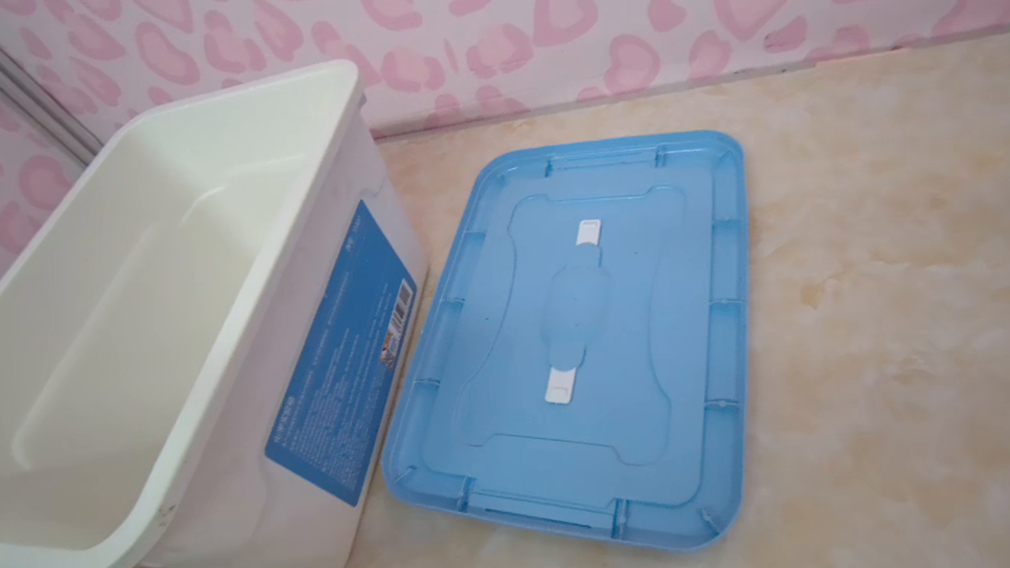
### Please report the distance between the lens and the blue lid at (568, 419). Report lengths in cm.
34.9 cm

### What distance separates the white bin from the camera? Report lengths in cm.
35.5 cm

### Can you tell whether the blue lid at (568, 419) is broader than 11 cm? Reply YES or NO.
YES

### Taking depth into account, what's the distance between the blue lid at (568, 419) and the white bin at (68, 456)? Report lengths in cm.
35.6 cm

